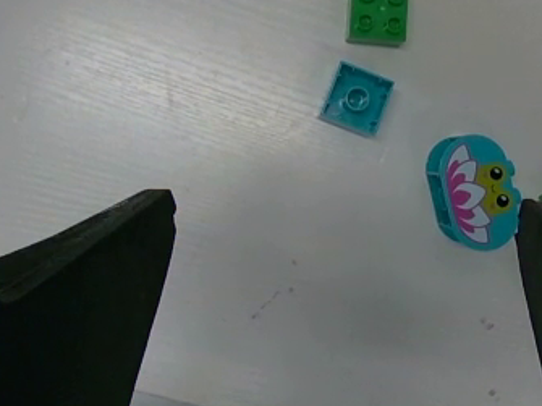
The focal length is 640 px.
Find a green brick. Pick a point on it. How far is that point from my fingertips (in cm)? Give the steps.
Where the fingertips would meet: pixel (341, 209), depth ~ 14.9 cm
Green brick: pixel (379, 4), depth ~ 34.7 cm
Ahead = object depth - fingertip depth = 34.7 - 14.9 = 19.8 cm
Right of the fingertips ~ 1.3 cm
Down from the fingertips ~ -9.0 cm
Distance = sqrt(ahead**2 + right**2 + down**2) = sqrt(19.8**2 + 1.3**2 + (-9.0)**2) = 21.8 cm
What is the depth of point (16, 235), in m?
0.33
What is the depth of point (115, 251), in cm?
11.7
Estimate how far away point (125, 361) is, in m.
0.12
